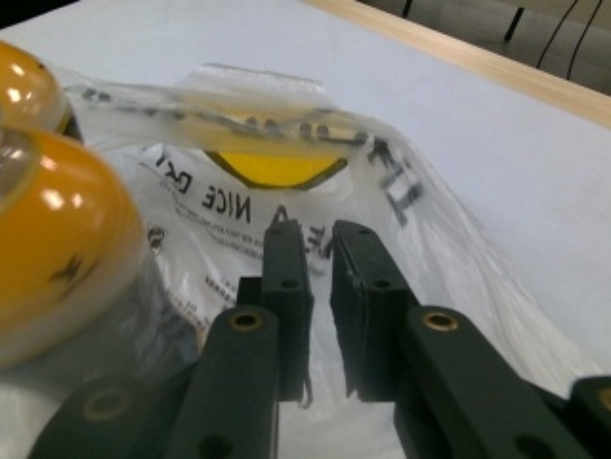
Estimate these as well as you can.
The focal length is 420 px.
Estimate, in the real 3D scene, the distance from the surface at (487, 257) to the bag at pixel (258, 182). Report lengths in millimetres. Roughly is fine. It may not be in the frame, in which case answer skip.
131

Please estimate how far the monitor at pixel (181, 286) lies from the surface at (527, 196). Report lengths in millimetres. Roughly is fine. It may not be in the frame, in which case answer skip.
skip

